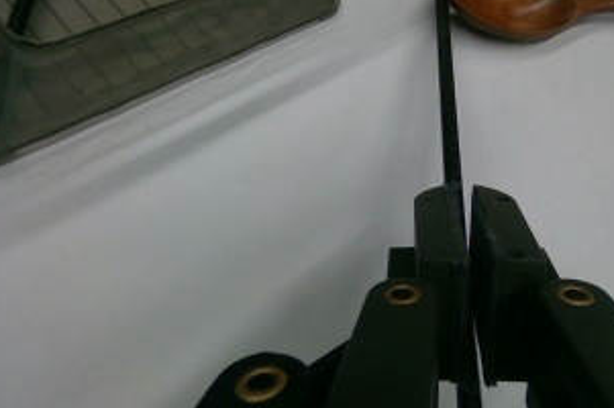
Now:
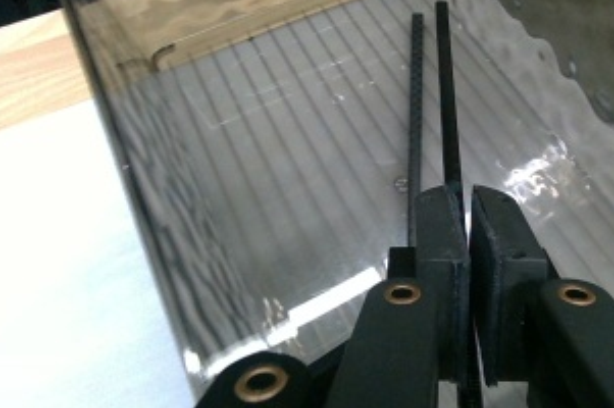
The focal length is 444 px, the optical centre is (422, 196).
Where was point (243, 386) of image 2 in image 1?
on the gripper
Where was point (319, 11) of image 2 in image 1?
out of view
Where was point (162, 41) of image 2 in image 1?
out of view
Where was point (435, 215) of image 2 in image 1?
on the gripper
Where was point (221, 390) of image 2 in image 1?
on the gripper
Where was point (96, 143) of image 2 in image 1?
out of view
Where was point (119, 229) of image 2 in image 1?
out of view
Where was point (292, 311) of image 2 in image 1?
out of view
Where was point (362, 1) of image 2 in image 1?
out of view
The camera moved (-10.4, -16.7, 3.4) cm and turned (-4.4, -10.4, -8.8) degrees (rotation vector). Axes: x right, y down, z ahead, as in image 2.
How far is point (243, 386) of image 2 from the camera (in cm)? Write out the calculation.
Same point in image 1: it moves with the camera, so can't triangulate
Estimated depth: about 5.6 cm
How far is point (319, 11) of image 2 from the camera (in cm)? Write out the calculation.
Same point in image 1: out of view, so can't triangulate
Estimated depth: about 23.4 cm
